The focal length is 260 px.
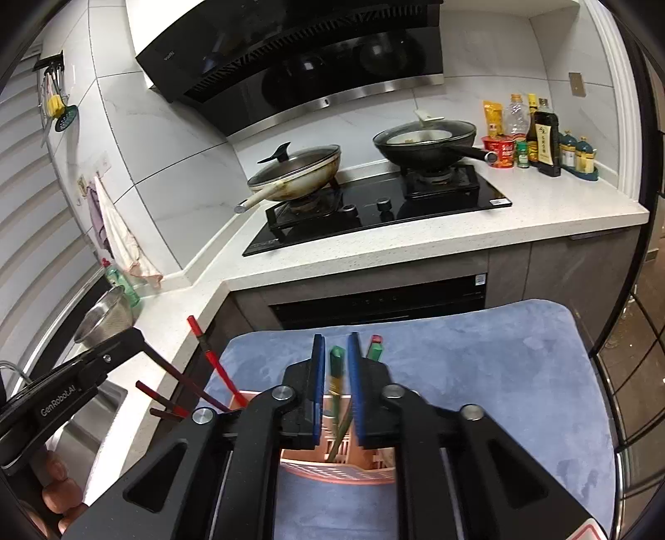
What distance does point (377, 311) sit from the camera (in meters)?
0.664

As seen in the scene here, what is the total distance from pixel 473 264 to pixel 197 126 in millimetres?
1022

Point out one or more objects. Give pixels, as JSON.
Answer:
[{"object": "green chopstick", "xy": [337, 374]}]

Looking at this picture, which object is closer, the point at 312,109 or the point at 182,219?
the point at 182,219

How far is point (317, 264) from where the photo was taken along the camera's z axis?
57.7 centimetres

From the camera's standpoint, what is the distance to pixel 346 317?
2.272ft

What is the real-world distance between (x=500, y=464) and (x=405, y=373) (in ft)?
1.065

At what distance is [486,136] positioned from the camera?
784mm

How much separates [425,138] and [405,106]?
0.700 ft

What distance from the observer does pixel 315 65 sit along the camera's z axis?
2.066 feet

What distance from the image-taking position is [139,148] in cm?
50.9

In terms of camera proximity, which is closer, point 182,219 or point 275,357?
point 275,357

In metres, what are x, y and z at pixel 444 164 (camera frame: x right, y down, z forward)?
(0.303, -0.315, 0.609)

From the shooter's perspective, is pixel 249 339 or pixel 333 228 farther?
pixel 333 228

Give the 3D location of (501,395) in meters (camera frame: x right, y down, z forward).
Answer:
(0.224, 0.156, 0.266)

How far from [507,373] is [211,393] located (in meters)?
0.508

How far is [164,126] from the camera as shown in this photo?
0.596 metres

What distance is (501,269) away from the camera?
1.718 ft
